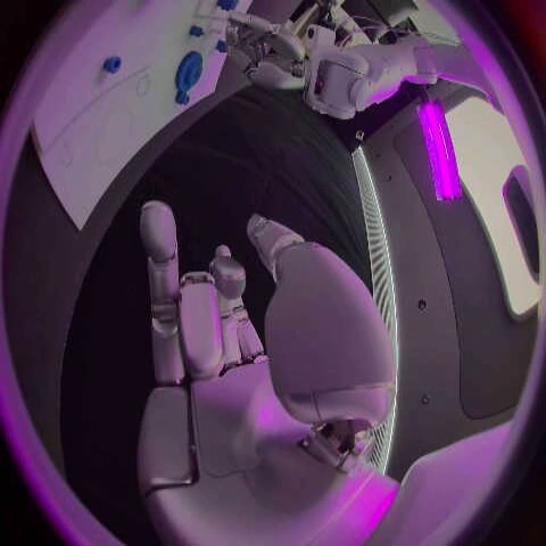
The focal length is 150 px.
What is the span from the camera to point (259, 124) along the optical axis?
3.475 ft

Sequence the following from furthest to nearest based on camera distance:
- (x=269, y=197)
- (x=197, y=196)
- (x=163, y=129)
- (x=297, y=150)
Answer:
(x=297, y=150)
(x=269, y=197)
(x=197, y=196)
(x=163, y=129)

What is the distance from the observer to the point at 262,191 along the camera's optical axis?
86.2cm

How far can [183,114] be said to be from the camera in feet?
0.772

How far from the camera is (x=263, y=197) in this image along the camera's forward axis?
852 mm

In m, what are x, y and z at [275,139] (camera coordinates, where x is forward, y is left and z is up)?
(1.115, -0.058, 0.912)

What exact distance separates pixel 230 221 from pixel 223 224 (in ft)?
0.130

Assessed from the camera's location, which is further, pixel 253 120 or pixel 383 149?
pixel 383 149

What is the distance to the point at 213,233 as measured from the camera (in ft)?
2.081

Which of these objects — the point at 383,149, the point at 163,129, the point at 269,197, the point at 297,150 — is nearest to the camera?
the point at 163,129

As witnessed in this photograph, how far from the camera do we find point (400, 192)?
1467mm

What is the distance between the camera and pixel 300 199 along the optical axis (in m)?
1.056

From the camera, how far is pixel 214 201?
67.3 centimetres

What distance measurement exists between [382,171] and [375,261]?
139.7 centimetres

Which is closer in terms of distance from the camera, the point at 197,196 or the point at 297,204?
the point at 197,196

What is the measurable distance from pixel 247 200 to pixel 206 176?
23.9 cm

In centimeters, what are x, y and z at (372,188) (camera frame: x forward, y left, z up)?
(198.7, -166.2, 109.3)

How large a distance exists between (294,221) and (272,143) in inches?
23.42

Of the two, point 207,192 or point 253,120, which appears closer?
point 207,192

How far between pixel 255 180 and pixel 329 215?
28.14 inches

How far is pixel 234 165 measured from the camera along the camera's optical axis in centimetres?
80.0

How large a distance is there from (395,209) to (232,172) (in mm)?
1984

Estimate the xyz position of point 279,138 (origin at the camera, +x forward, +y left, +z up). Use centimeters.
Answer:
(114.8, -9.0, 95.1)
